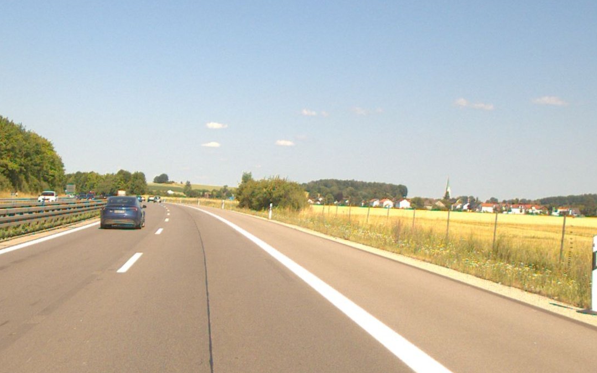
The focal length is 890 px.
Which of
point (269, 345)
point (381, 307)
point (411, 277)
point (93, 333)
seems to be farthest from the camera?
point (411, 277)

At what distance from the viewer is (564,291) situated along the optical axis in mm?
15531

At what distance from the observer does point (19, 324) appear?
10255 millimetres

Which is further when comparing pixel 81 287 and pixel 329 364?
pixel 81 287

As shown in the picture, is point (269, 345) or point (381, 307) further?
point (381, 307)

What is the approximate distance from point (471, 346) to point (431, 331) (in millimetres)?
951

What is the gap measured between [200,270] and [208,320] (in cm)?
737

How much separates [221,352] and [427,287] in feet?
24.1

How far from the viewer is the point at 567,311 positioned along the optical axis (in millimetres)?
12522

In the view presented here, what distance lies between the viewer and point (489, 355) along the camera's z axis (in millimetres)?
8882

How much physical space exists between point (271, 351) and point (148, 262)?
11399mm

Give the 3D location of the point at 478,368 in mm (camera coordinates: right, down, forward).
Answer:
(1610, 1560, 8185)

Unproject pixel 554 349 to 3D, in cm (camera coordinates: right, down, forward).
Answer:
(258, 157, 927)

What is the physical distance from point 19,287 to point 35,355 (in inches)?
248

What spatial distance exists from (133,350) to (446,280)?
29.7 ft

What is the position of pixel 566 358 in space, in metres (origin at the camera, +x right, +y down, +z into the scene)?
(2.55, 1.57, 8.76)

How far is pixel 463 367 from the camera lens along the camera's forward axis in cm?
816

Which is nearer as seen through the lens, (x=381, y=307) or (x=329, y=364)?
(x=329, y=364)

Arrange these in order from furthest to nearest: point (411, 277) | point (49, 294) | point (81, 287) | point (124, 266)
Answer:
point (124, 266) → point (411, 277) → point (81, 287) → point (49, 294)

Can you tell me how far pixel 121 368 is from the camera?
7.74 m

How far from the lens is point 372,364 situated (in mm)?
8231

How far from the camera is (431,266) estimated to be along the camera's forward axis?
20177mm

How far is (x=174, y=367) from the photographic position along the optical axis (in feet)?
26.0
